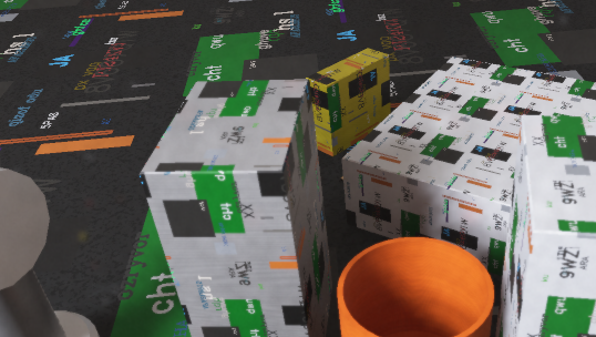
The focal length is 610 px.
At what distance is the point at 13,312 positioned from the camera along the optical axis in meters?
0.338

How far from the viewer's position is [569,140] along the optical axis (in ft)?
0.892

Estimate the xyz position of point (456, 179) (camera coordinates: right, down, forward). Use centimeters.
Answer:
(11.3, 0.7, 42.8)

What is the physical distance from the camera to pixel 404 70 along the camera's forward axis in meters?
0.736

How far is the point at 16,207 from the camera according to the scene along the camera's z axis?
1.041 feet

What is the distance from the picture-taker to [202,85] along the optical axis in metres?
0.362

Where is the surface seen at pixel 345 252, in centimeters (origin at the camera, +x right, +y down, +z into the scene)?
(3.7, 6.5, 47.6)

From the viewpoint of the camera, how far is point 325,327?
0.405 metres

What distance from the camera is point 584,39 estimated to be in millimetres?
760

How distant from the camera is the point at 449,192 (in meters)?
0.422

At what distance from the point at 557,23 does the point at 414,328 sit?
0.581 meters

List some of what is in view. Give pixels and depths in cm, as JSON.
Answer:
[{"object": "box", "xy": [350, 100], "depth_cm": 57.9}, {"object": "mug", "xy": [414, 310], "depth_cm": 38.5}]
